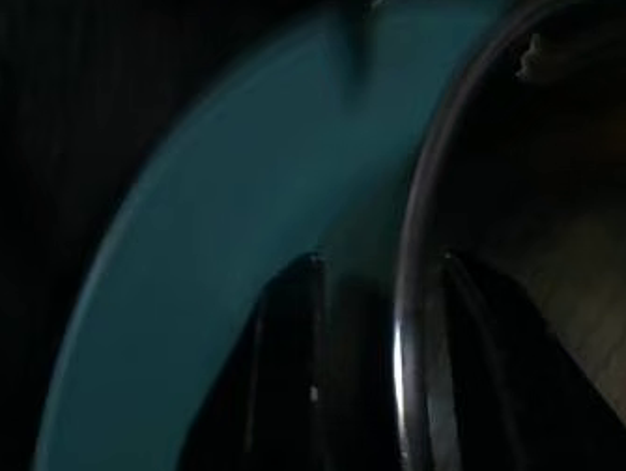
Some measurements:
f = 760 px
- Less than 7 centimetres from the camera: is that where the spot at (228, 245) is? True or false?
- False
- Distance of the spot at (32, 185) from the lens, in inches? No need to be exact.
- It's roughly 5 inches from the lens.
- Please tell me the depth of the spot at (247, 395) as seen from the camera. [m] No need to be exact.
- Looks like 0.08 metres.
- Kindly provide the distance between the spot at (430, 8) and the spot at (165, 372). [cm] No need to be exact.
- Best guess: 10 centimetres.
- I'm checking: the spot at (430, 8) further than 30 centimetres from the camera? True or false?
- False
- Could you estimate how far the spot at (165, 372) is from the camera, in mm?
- 127 millimetres, roughly.
